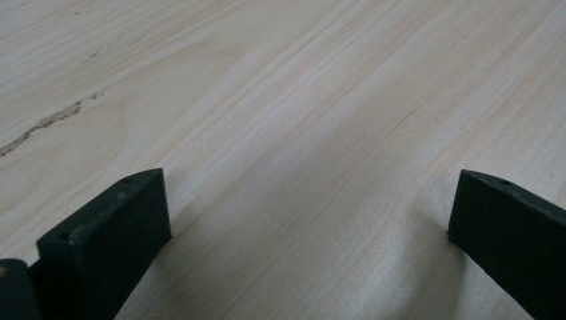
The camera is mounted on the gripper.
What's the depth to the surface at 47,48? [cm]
It's 13.5 centimeters away.
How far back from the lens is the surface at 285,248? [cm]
It's 9.5 centimeters away.
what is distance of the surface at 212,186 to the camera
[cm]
The depth is 10.4 centimeters.
